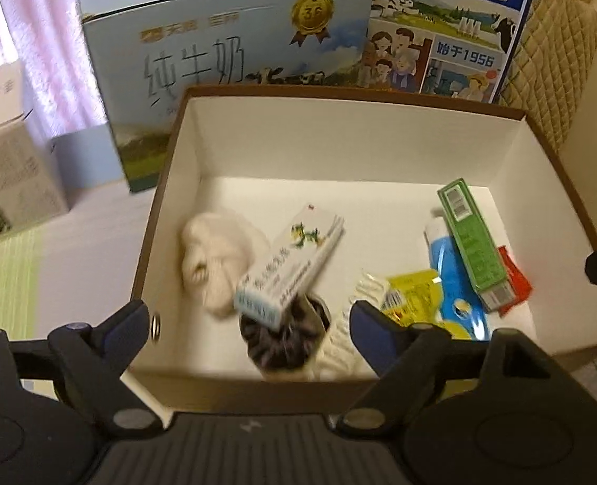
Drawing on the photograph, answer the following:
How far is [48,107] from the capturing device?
115.5cm

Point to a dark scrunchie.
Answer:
[285, 340]

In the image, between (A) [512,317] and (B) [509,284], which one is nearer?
(B) [509,284]

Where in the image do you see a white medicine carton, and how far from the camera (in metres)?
(292, 263), 0.309 metres

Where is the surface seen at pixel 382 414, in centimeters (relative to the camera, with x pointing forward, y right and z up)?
(6.7, 1.6, -3.1)

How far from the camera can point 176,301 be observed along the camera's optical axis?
30.2 cm

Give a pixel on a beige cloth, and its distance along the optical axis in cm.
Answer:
(208, 261), 29.6 cm

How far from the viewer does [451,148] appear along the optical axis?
1.274ft

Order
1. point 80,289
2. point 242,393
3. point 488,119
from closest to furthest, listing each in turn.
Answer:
point 242,393
point 80,289
point 488,119

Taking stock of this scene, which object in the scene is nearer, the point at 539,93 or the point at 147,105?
the point at 147,105

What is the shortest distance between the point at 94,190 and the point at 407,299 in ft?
1.13

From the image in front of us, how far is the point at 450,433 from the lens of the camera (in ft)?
0.19

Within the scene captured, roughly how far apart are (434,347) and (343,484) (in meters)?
0.05

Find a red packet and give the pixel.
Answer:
[517, 284]

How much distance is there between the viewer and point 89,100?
1215 mm

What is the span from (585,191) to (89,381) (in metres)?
1.09

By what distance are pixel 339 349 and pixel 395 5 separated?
374mm

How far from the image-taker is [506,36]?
381 mm

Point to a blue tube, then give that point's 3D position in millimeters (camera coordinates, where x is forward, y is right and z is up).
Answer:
[453,282], at (347, 145, -38)

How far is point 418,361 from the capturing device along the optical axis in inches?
3.39

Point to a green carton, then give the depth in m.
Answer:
(474,245), 0.321 m

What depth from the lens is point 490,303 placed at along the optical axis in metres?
0.32

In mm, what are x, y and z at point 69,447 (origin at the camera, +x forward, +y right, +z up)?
(48, -34, -33)
